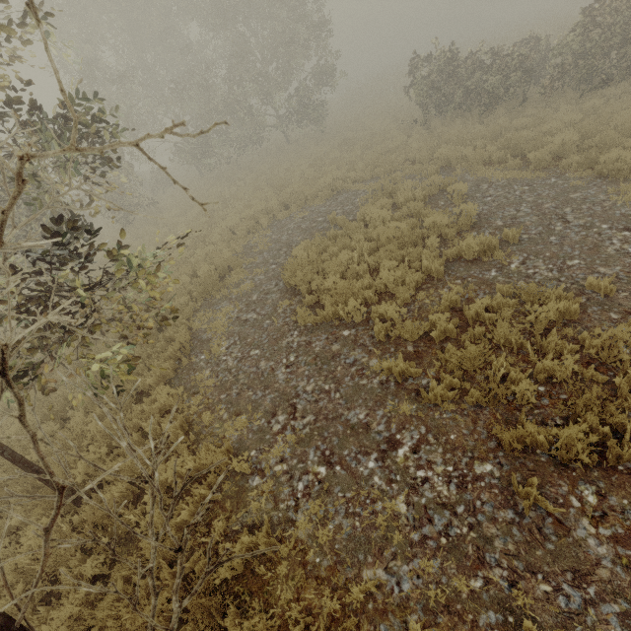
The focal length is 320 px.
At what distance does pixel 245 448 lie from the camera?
545 cm

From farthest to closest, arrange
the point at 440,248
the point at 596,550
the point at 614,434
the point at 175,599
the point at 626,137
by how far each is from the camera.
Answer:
the point at 626,137
the point at 440,248
the point at 614,434
the point at 596,550
the point at 175,599

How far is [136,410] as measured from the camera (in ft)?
22.2

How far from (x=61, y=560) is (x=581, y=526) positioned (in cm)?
679

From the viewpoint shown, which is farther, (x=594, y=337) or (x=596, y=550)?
(x=594, y=337)

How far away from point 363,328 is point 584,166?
28.0ft

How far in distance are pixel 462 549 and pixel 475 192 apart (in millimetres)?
10080

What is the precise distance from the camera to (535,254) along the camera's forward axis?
7039 millimetres

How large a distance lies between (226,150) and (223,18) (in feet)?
24.0

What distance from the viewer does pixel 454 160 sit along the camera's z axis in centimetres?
1223

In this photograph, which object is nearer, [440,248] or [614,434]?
[614,434]

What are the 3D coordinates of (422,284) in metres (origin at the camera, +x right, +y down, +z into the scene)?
(2.52, -0.73, 7.45)

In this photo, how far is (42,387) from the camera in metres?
5.68

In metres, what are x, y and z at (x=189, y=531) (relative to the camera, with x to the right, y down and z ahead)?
(-0.96, 1.65, 2.41)

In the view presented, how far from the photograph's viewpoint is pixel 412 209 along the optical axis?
32.0ft

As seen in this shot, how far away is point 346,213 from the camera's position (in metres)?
12.2

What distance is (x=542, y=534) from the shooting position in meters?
3.46

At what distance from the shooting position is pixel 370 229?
9.94 meters

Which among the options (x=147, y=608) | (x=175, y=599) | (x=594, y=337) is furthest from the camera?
(x=594, y=337)

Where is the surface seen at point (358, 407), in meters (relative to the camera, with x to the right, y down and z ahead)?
(0.73, 1.58, 5.39)

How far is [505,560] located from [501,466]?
3.38 ft

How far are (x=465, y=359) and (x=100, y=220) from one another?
98.8 feet

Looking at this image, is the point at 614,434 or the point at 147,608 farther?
the point at 614,434
